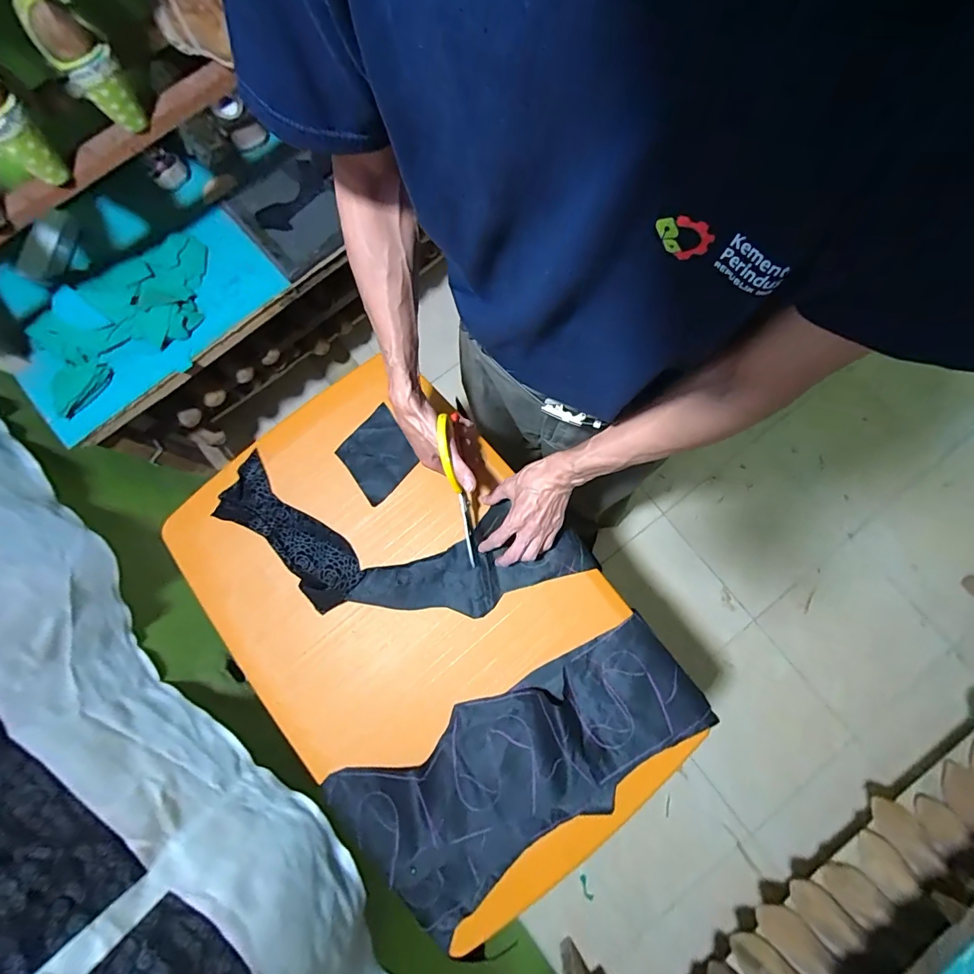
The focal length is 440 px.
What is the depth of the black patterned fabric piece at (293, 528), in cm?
64.7
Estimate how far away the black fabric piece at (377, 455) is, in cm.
67.7
